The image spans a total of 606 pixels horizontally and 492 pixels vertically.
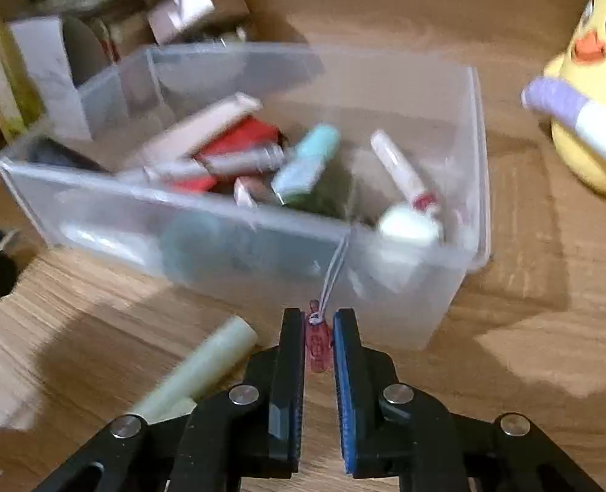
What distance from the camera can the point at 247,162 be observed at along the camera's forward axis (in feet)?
0.73

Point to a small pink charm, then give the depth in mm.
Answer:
(318, 346), 131 mm

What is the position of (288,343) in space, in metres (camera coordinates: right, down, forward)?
(-0.004, 0.026, 0.098)

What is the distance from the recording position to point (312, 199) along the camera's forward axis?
0.506 ft

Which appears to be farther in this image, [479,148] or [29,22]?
[29,22]

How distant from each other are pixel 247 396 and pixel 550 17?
36.7 centimetres

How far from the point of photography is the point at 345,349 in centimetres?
9.8

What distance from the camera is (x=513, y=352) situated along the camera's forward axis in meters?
0.16

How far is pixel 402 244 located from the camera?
0.369 ft

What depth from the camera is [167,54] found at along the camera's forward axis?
0.855ft

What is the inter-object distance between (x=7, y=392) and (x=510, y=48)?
0.47 metres

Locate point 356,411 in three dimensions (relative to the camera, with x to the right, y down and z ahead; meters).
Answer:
(0.011, 0.035, 0.075)

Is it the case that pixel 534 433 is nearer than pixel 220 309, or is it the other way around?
pixel 534 433

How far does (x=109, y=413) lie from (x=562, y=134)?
314mm

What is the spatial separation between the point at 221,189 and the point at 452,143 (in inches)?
6.23

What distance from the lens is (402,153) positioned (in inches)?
10.16

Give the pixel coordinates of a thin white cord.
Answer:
[334, 272]

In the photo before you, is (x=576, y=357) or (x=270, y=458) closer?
(x=270, y=458)

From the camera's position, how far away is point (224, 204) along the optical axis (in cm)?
12.9
